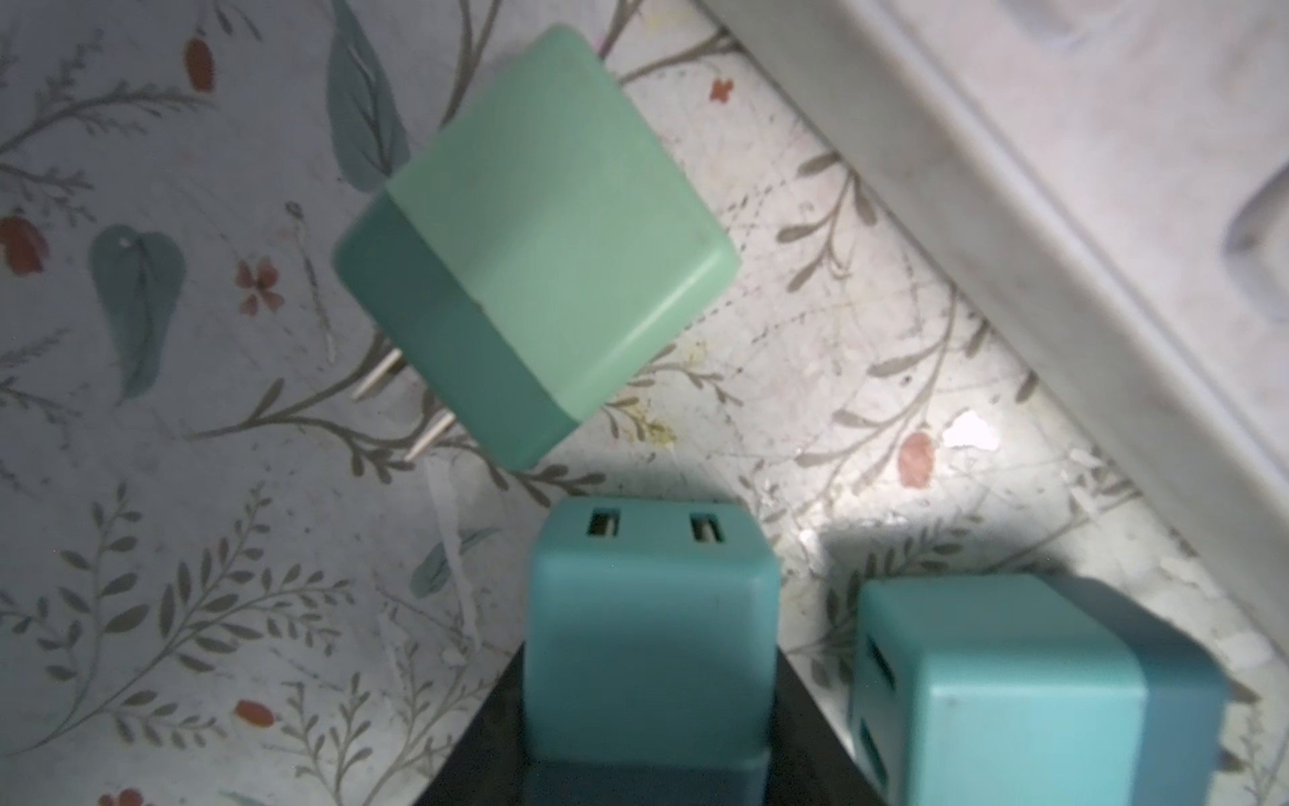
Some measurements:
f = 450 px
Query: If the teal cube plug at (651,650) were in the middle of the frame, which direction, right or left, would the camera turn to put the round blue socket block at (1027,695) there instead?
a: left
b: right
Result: b
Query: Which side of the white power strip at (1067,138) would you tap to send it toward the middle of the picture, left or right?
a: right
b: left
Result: a
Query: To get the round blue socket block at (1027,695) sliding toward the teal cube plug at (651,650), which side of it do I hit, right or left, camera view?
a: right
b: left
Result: a
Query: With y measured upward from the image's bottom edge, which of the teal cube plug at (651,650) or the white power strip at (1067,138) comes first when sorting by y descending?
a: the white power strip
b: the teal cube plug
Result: a
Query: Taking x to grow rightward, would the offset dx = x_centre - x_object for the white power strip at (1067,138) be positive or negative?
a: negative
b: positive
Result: a
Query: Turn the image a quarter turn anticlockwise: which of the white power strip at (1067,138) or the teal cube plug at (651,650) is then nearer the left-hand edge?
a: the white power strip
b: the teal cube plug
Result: a
